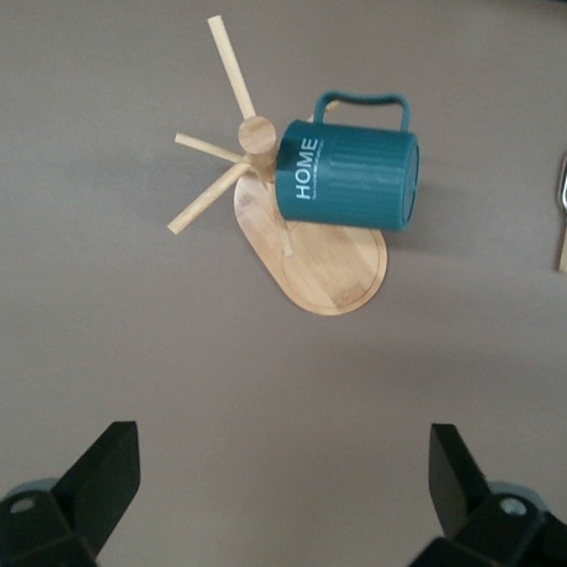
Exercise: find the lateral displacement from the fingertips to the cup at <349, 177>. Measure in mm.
The lateral move that lines the hand up with the cup at <349, 177> is 35 millimeters to the right.
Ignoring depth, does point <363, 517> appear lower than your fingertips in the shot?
Yes.
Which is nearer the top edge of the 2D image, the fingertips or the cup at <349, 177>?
The cup at <349, 177> is nearer the top of the 2D image than the fingertips.
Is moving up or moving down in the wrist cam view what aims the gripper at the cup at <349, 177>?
In my own camera frame, to point at the cup at <349, 177> I have to go up.
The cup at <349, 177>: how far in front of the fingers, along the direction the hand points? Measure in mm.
The remaining forward travel before the fingers are even with the cup at <349, 177> is 203 millimeters.
